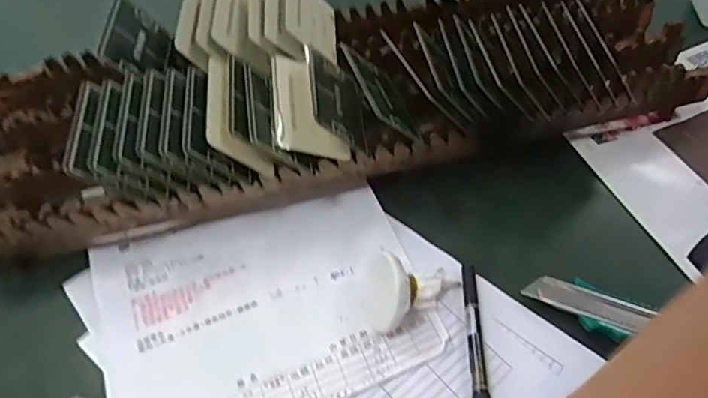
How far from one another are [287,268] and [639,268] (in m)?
0.257

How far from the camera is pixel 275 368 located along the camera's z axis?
34.8 cm

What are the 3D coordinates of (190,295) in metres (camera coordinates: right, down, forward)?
(-0.113, 0.069, 0.392)

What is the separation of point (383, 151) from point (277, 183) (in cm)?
8.1

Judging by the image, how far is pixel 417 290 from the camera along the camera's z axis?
13.82 inches

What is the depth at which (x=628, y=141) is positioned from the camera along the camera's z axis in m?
0.426

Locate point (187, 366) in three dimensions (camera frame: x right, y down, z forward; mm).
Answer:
(-106, 110, 358)

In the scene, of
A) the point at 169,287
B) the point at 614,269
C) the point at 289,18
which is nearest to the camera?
the point at 614,269

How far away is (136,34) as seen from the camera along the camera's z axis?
0.469m

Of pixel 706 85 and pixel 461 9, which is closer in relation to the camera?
pixel 706 85

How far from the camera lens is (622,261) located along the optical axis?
0.361m

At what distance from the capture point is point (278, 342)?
358mm

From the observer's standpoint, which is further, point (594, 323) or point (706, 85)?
point (706, 85)

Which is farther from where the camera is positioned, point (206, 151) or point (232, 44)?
point (232, 44)

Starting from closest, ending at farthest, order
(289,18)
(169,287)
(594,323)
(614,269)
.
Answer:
1. (594,323)
2. (614,269)
3. (169,287)
4. (289,18)

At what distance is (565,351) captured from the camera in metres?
0.325

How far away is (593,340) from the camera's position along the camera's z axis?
1.068 feet

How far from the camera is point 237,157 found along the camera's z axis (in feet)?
1.218

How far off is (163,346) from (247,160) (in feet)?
0.444

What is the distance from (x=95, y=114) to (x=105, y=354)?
0.160 metres

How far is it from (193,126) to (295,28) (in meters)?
0.121

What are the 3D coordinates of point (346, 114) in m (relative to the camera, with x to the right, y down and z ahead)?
(-0.004, -0.061, 0.401)

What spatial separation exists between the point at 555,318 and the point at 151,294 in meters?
0.283
